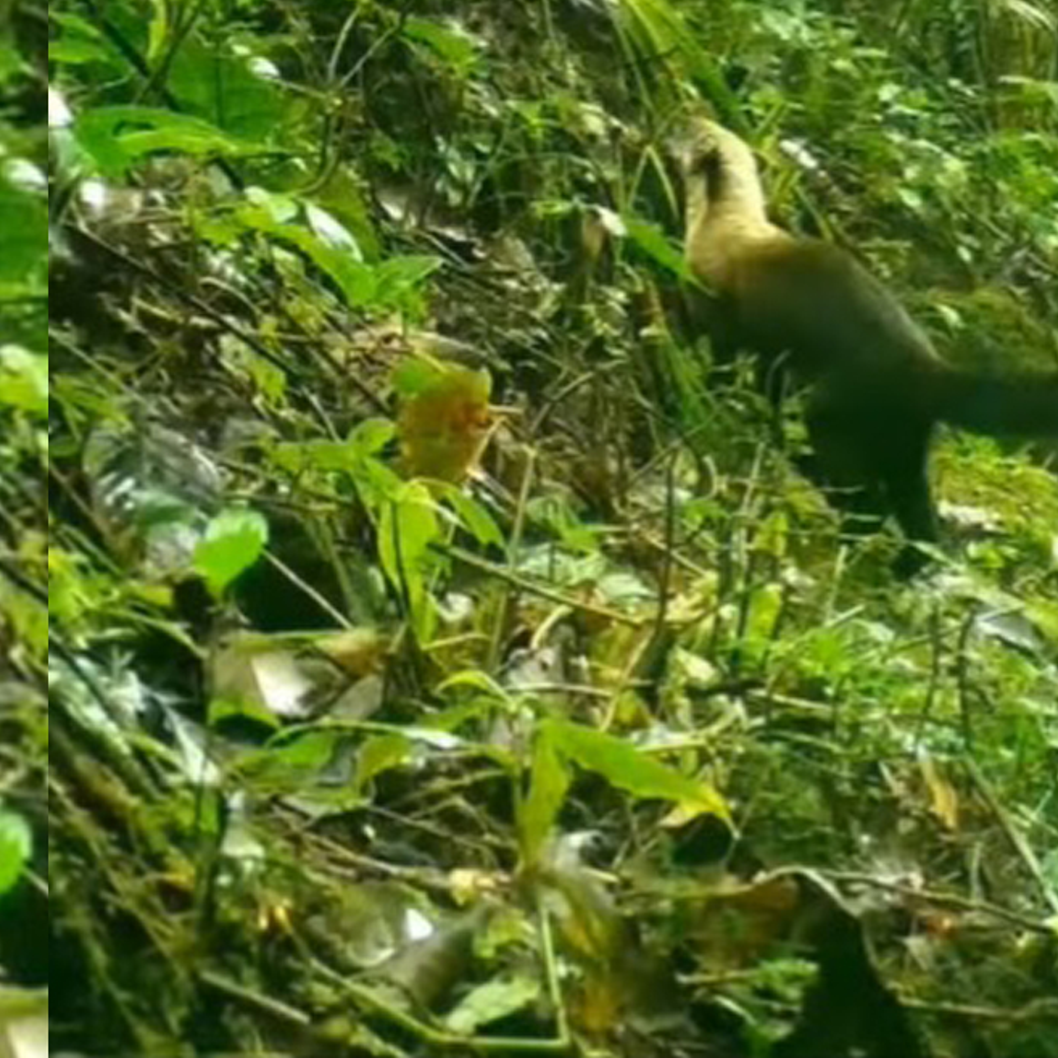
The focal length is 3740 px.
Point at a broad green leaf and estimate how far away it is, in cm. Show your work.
Position in the image: (150, 136)
Edges: (76, 132), (260, 145)
Apparent size = √((260 − 76)² + (145 − 132)²) = 184 px
Actual size ≈ 21.5 cm
Distance = focal length × actual size ÷ apparent size = 3740 × 21.5 ÷ 184 = 437.0 cm
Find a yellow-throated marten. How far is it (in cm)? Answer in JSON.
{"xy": [902, 364], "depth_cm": 459.8}
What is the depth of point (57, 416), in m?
4.240
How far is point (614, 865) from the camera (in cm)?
422.1
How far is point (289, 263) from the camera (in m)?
4.500
